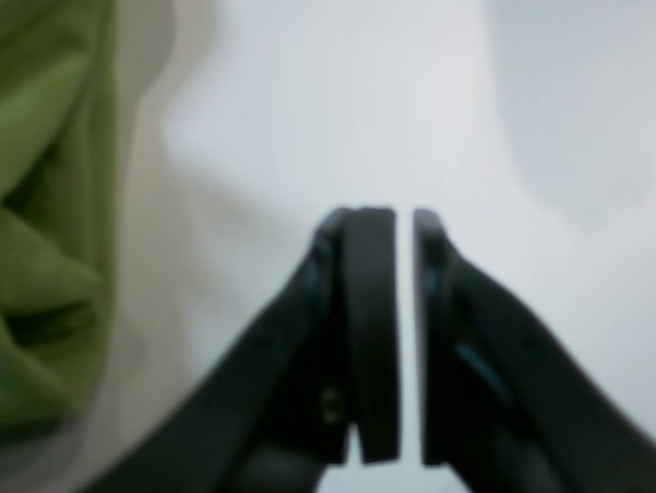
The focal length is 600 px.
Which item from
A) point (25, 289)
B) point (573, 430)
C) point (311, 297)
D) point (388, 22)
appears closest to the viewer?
point (573, 430)

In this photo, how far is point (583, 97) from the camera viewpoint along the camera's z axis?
0.221 m

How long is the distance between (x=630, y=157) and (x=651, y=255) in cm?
3.8

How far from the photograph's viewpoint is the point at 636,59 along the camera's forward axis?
0.227 meters

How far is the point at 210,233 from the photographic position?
195 mm

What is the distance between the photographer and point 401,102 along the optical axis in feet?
0.699

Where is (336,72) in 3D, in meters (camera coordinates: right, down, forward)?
(0.004, -0.059, 0.214)

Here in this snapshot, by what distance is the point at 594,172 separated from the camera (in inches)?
8.38

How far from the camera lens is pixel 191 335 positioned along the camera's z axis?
18.7cm

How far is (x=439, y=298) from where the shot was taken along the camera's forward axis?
92mm

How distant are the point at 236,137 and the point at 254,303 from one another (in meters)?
0.055

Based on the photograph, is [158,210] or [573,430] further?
[158,210]

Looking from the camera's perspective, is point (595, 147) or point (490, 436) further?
point (595, 147)

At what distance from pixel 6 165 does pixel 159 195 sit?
44mm

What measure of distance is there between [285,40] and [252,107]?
2.8cm

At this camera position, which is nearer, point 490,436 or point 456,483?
point 490,436

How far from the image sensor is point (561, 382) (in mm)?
70

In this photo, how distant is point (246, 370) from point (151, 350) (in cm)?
11.5

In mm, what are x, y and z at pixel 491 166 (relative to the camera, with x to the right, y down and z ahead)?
(58, -28, 210)

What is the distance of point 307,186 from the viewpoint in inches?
7.95

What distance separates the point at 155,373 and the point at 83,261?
38 mm

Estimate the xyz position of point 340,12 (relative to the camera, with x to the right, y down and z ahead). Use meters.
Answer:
(0.005, -0.082, 0.221)

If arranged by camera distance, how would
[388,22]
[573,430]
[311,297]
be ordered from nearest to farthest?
[573,430] < [311,297] < [388,22]
